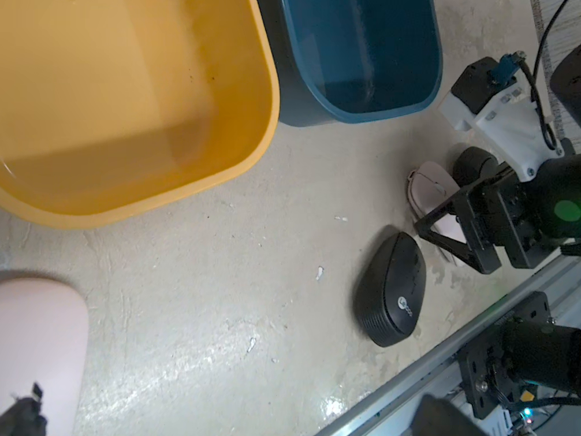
The lateral offset of the pale pink oval plastic mouse near x=26, y=331 from the gripper fingertips is 10.8 centimetres to the left.
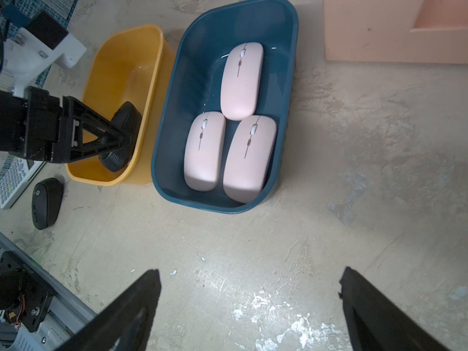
The lateral offset of the blue bin near x=261, y=21 from the gripper fingertips is 1.4 centimetres to the right.
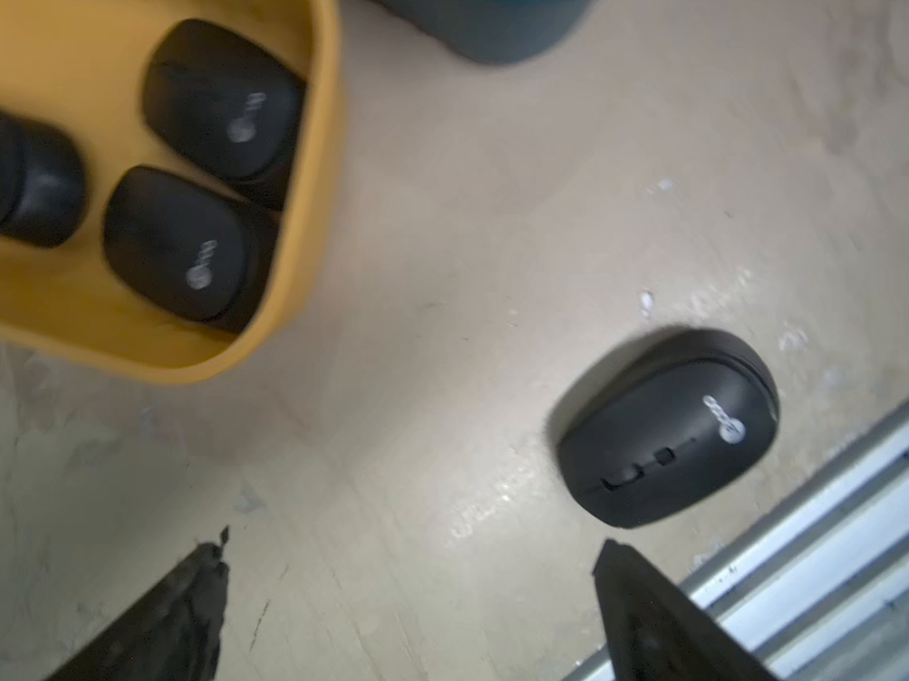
The lateral offset of the yellow plastic tub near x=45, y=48 from the gripper fingertips is 19.0 centimetres to the left.
